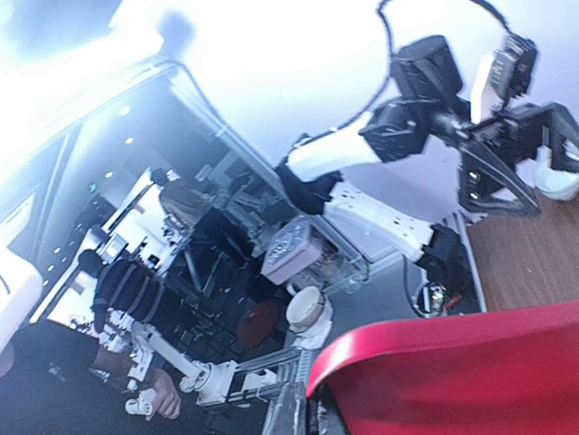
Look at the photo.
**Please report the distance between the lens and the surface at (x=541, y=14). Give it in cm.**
Approximately 43.9 cm.

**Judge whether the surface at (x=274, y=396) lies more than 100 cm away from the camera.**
no

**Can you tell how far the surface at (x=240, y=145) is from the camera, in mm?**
The surface at (x=240, y=145) sits about 774 mm away.

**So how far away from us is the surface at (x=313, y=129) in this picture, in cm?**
Close to 73.0 cm.

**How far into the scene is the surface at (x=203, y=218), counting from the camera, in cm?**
Estimated at 337.6 cm.

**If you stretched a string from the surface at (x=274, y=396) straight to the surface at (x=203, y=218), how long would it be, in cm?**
Just about 273.9 cm.

